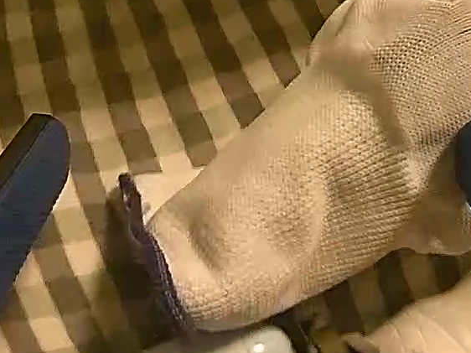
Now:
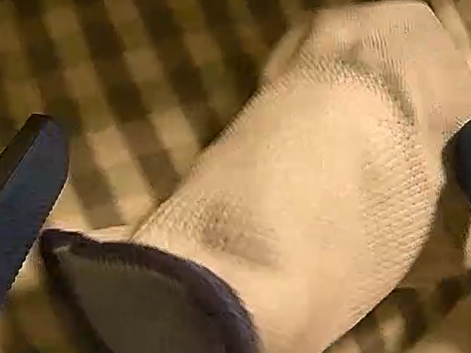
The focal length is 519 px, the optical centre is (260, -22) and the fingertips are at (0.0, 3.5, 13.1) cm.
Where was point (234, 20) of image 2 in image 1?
out of view
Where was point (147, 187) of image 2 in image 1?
[238, 126]
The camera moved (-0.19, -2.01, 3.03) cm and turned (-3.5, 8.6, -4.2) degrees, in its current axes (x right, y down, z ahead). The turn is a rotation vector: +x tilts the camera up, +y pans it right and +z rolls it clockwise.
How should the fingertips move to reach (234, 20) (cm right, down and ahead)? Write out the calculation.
In image 1: out of view, so can't triangulate
Estimated depth ≈ 15.7 cm
Right of the camera = (x - centre x) · depth / focal length = (234 - 260) · 15.7 / 519 = -0.8 cm
Down from the camera = (y - centre y) · depth / focal length = (20 - (-22)) · 15.7 / 519 = 1.3 cm
Offset = (right, down, depth) - fingertips = (-0.8, 1.3, 15.7) - (0.0, 3.5, 13.1) = (-0.8, -2.2, 2.6) cm
If I closed now, would that point be between the fingertips? no
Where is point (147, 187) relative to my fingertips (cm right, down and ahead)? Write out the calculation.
In image 1: (238, 126)
Lens distortion: too large to triangulate
Estimated depth ≈ 12.4 cm
Right of the camera ≈ -2.9 cm
Down from the camera ≈ 5.4 cm
Offset = (right, down, depth) - fingertips = (-2.9, 5.4, 12.4) - (0.0, 3.5, 13.1) = (-2.9, 1.9, -0.7) cm
If I closed now, would that point be between the fingertips? maybe
